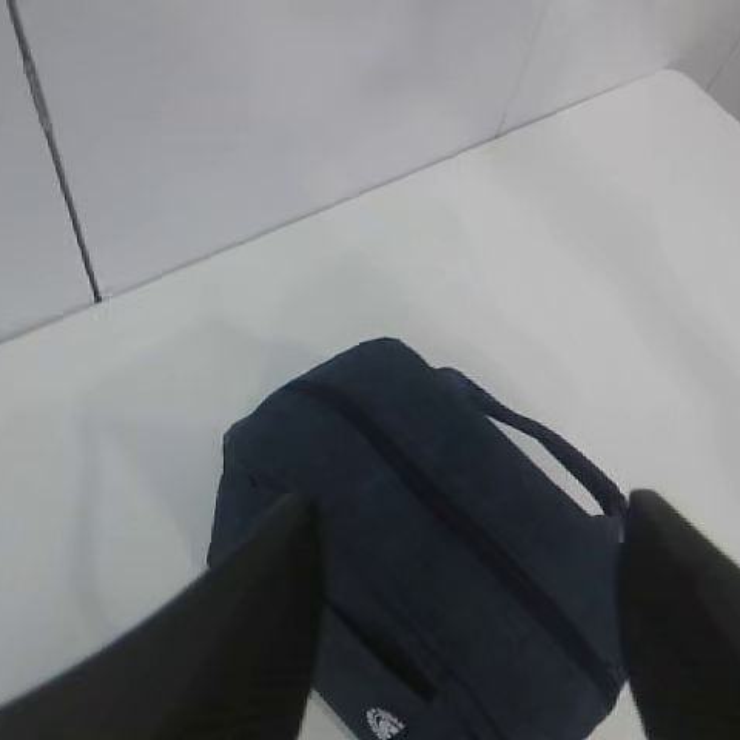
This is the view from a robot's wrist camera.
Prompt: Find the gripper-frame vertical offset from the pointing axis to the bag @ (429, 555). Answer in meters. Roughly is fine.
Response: It's 0.14 meters down in the gripper's frame.

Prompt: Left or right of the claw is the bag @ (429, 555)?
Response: I'd say left.

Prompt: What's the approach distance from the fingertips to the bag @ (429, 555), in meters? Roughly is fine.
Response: Looks like 0.19 meters.

